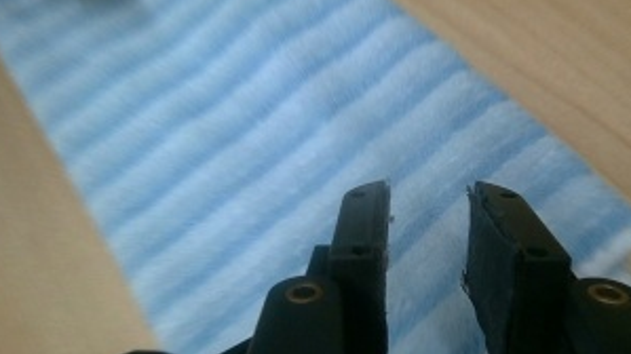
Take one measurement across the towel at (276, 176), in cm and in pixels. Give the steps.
Physical size ≈ 15.7 cm
Endpoints: (154, 327), (407, 17)
Size in pixels = sqrt((407 - 154)^2 + (327 - 17)^2) = 400 px
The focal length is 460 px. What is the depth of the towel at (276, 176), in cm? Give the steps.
Distance = focal length * physical size / size in pixels = 460 * 15.7 / 400 = 18.1 cm
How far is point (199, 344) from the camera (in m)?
0.155
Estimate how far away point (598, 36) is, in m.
0.186
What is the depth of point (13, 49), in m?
0.211
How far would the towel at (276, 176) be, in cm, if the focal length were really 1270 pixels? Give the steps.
Distance = focal length * physical size / size in pixels = 1270 * 15.7 / 400 = 49.8 cm
